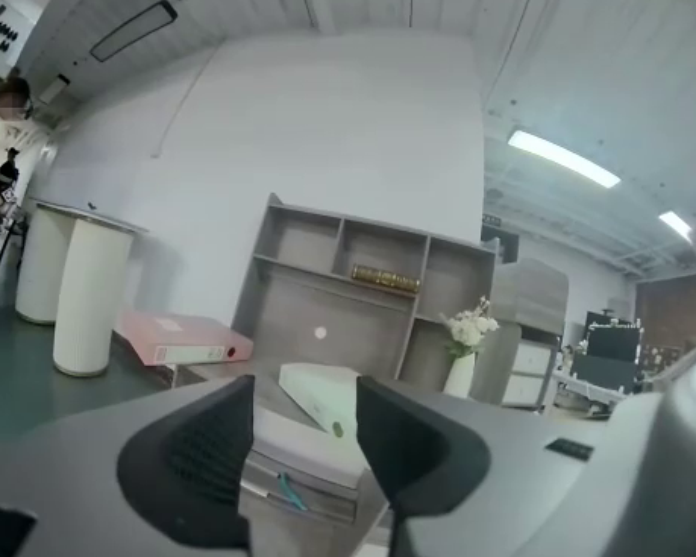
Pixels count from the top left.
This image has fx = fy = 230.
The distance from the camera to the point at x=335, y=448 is 0.811 m.
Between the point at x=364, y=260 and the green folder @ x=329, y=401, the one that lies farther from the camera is the point at x=364, y=260.
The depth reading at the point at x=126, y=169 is 1.106 m.
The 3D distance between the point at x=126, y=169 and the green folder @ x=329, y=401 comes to 2.026 m.
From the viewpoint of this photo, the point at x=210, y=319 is 0.698 m away.
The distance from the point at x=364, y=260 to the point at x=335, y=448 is 0.769 m.
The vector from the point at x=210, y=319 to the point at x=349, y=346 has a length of 0.529 m.
